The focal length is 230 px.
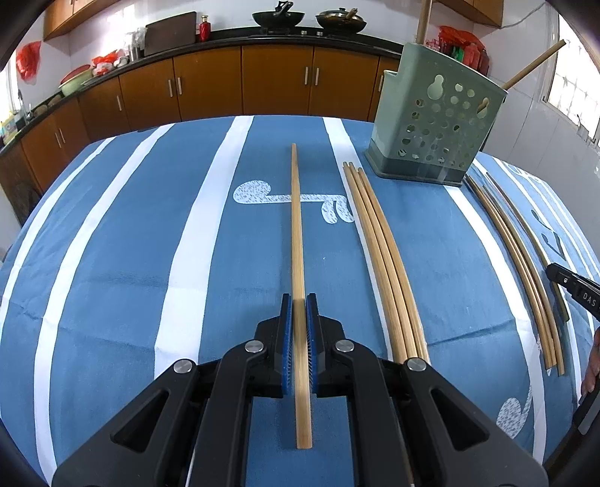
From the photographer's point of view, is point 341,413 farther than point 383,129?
No

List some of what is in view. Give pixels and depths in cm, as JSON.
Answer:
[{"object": "pale green perforated holder", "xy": [431, 120], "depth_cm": 17.2}, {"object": "long bamboo chopstick", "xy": [296, 224], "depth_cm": 16.4}, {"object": "blue striped cloth", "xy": [150, 243], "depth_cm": 15.2}]

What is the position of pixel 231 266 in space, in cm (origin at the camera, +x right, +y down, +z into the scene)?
(-4.4, 1.5, 14.6)

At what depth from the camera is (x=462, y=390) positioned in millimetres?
95

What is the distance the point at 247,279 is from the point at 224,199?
81mm

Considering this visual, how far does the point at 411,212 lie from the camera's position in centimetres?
19.4

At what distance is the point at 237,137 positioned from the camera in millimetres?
262

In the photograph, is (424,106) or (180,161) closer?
(424,106)

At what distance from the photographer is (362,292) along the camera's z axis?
0.14 metres

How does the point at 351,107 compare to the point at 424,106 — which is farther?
the point at 351,107

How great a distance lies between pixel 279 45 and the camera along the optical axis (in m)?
0.87

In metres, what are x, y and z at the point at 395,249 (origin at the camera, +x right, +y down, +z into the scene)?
(0.071, 0.005, 0.160)

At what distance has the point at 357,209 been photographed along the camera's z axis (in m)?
0.19

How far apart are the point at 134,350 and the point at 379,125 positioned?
284 millimetres

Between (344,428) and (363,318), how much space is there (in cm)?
6.6

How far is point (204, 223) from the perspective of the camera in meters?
0.17

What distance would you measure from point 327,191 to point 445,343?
0.15 m

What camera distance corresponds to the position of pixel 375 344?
11.8cm
